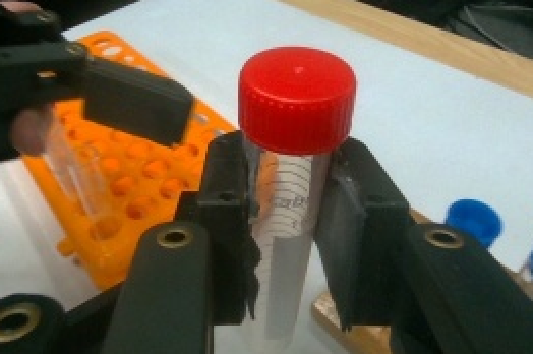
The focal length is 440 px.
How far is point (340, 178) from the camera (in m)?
0.077
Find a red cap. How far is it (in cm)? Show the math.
Pixel: (298, 82)
Opposite edges: (241, 100), (352, 100)
Size in pixels = 352 − 241 = 111 px
Real size ≈ 1.7 cm
Distance = focal length × real size / size in pixels = 440 × 1.7 / 111 = 6.7 cm
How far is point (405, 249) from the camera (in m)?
0.068
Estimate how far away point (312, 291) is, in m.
0.259
